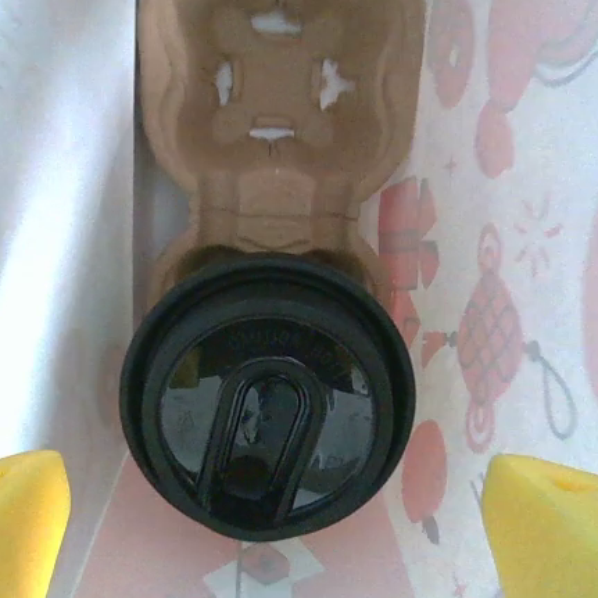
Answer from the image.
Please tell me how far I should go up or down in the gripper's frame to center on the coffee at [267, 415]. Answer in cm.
2.7 centimetres down.

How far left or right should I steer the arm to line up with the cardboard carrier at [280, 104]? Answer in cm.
0.2 centimetres to the right.

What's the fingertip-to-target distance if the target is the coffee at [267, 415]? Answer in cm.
Approx. 5.6 centimetres.

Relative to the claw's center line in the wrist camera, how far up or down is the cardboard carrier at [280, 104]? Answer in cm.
3.4 centimetres up.

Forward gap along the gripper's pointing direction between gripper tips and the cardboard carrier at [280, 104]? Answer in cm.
Approx. 18.0 centimetres.

